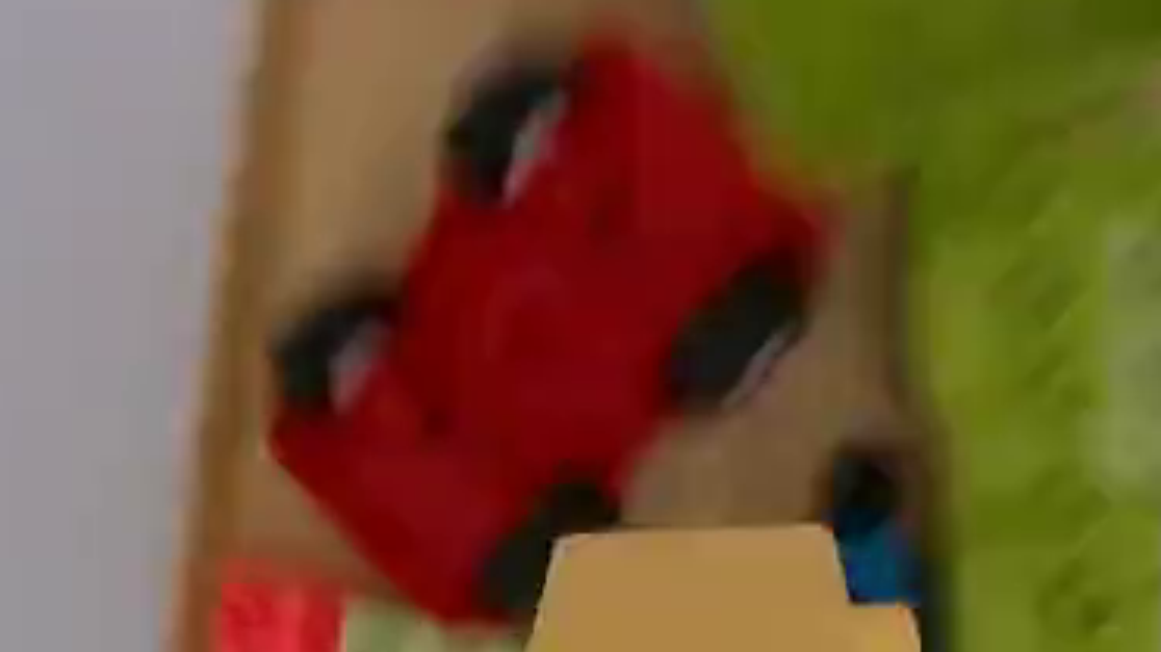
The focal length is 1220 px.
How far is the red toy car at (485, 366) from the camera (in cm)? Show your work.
True size ≈ 9.4 cm
Opposite edges: (335, 519), (725, 124)
Size in pixels = sqrt((725 - 335)^2 + (519 - 124)^2) = 555 px
Distance = focal length * true size / size in pixels = 1220 * 9.4 / 555 = 20.7 cm
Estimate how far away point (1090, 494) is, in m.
0.177
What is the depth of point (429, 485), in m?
0.200
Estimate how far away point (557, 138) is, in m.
0.188
